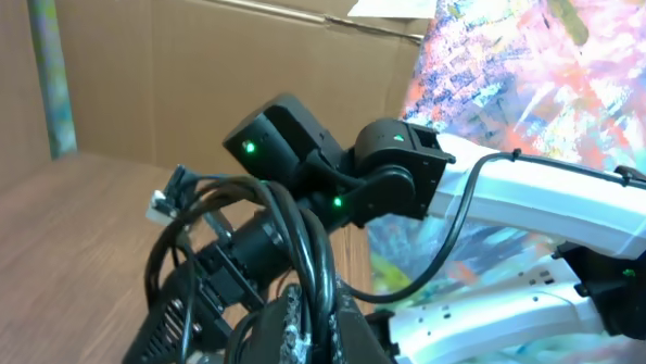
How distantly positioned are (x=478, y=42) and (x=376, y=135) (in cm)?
62.1

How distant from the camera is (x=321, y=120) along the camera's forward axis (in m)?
0.859

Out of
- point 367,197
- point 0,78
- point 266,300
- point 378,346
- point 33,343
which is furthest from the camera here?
point 0,78

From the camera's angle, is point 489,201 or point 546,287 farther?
point 546,287

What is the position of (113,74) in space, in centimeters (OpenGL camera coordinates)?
(-50.4, 25.8, -84.0)

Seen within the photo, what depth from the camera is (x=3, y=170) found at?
0.746 meters

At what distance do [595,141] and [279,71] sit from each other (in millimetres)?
786

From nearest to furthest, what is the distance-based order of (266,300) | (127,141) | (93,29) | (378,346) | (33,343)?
(378,346), (266,300), (33,343), (93,29), (127,141)

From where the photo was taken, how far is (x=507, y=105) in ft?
2.719

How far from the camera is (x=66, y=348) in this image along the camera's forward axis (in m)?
0.489

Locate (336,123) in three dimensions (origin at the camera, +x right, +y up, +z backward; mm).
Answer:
(31, 143, -862)

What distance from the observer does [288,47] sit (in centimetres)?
78.2

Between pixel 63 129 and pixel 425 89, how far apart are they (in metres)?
0.914

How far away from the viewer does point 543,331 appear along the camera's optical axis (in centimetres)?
33.9

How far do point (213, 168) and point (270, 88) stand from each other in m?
0.276

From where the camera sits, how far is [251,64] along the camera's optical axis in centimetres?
80.6

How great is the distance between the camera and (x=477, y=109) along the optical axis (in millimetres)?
837

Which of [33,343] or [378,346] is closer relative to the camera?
[378,346]

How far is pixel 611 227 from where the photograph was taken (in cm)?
28.9

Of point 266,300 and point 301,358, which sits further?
point 266,300

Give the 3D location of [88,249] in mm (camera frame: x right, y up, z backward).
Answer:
(-434, -124, -649)

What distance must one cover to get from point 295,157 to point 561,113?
0.812m

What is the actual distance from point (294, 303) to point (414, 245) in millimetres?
1002
